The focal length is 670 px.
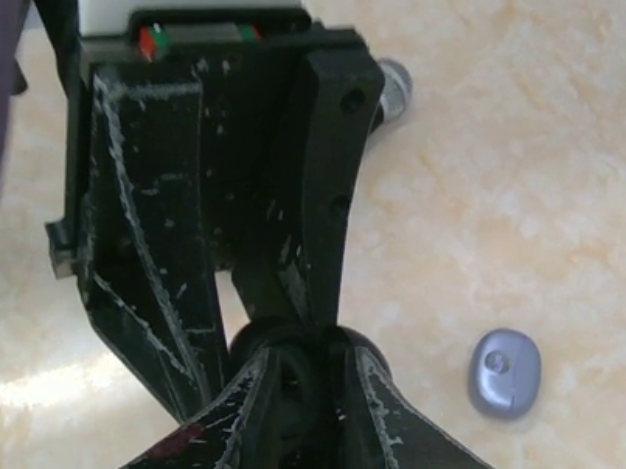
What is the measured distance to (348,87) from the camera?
17.4cm

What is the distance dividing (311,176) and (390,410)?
0.308 feet

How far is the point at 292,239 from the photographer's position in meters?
0.195

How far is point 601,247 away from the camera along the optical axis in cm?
53.6

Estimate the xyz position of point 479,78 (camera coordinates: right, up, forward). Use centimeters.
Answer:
(15.5, 14.5, 62.9)

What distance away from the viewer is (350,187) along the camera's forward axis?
0.193m

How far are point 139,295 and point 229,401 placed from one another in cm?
10.0

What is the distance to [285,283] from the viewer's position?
203 millimetres

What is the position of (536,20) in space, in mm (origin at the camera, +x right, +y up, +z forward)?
(224, 213, 674)

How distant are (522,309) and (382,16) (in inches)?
12.89

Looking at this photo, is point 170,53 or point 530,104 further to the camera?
point 530,104

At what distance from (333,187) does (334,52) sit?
36 mm

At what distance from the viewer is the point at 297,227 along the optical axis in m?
0.191

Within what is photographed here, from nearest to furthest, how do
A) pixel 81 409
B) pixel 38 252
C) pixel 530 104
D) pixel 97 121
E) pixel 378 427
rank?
pixel 378 427 < pixel 97 121 < pixel 81 409 < pixel 38 252 < pixel 530 104

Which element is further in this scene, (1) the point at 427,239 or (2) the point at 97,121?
(1) the point at 427,239

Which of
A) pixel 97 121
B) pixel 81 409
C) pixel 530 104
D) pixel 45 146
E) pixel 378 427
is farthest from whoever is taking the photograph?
pixel 530 104

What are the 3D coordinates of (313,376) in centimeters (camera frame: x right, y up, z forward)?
(0.0, -3.8, 17.9)

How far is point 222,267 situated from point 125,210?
2.93 inches

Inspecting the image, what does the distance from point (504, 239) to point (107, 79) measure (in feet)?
1.433

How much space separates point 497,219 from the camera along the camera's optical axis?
0.545 m

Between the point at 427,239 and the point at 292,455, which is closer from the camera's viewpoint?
the point at 292,455

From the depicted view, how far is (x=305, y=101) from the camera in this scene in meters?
0.176

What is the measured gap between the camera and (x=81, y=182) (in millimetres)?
191
